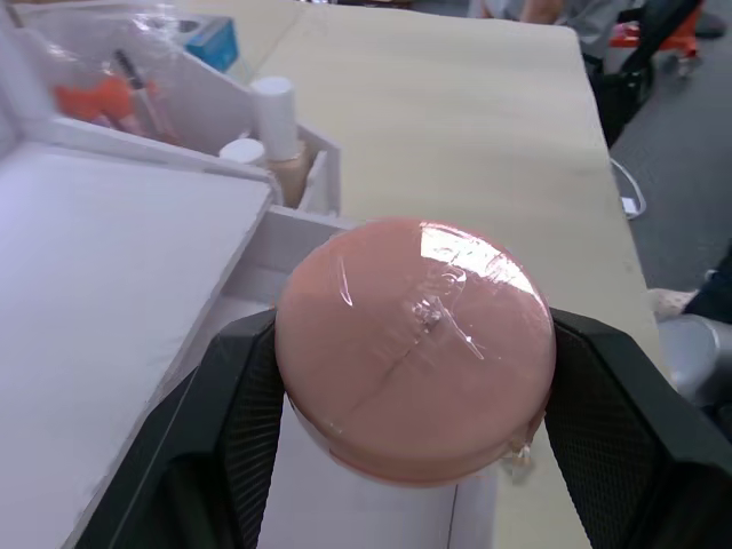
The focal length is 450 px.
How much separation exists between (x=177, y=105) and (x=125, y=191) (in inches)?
5.33

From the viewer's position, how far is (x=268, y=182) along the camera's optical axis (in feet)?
0.668

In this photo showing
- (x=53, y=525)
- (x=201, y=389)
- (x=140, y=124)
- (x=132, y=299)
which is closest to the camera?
(x=201, y=389)

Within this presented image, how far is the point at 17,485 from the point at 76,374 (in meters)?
0.032

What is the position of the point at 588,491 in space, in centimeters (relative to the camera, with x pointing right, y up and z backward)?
(3.8, -3.7, -7.5)

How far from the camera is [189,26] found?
1.605 ft

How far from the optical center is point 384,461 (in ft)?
0.252

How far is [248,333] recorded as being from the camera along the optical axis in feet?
0.281

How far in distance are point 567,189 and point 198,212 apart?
1.066 ft

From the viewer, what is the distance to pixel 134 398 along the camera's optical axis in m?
0.133

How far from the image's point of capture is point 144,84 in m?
0.295

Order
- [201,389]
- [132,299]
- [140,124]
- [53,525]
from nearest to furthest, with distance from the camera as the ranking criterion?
[201,389] → [53,525] → [132,299] → [140,124]

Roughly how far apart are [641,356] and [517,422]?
0.076 feet

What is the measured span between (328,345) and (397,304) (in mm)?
16

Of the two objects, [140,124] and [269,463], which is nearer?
[269,463]

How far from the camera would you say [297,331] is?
0.087 meters

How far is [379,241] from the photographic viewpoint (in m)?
0.098

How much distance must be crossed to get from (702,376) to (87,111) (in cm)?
48.6

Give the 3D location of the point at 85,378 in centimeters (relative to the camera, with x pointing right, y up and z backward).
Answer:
(-8.6, -3.2, -13.7)

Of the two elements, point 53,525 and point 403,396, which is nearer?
point 403,396

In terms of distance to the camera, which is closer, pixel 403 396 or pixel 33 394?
pixel 403 396

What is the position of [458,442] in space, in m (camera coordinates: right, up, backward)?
(0.016, -0.029, -0.077)

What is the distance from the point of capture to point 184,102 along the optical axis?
30.2cm
